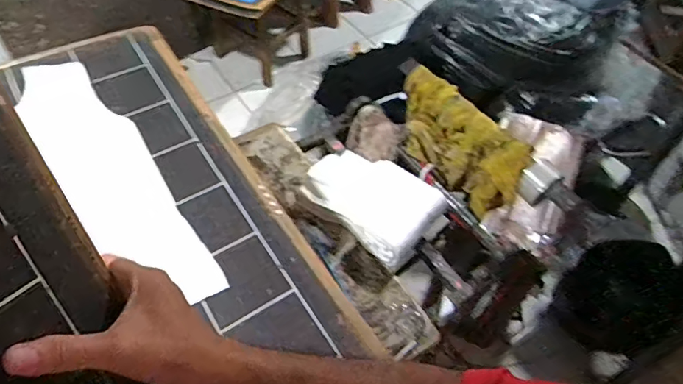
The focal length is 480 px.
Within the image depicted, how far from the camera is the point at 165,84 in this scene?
31.22 inches

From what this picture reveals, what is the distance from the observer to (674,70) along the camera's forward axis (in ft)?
4.320

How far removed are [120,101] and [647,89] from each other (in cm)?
155.4

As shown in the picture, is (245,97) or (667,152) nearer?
(667,152)

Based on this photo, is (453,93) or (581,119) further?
(581,119)

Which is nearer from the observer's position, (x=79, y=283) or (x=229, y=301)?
(x=79, y=283)

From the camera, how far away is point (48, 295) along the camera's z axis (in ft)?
1.027

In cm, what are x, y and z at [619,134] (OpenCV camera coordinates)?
(97.3, -20.0, 166.9)

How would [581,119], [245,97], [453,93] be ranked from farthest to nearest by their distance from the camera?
[245,97]
[581,119]
[453,93]

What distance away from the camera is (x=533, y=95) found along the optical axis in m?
1.627

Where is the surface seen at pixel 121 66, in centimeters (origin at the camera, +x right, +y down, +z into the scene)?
(-37.7, -21.5, 81.6)

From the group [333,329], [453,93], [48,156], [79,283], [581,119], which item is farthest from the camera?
[581,119]

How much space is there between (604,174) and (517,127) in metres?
0.636

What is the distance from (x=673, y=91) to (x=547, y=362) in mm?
941

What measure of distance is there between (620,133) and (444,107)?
972 millimetres

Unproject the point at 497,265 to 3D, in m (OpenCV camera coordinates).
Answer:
(0.306, 0.143, 0.931)

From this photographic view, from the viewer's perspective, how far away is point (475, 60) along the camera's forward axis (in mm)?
1608

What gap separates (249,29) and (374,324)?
184.0 cm

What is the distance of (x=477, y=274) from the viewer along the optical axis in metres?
0.895

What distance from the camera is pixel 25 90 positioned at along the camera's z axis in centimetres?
75.7

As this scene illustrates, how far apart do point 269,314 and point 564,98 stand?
4.468 feet

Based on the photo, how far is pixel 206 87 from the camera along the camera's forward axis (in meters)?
2.503

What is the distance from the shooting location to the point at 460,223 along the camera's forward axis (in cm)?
95.4
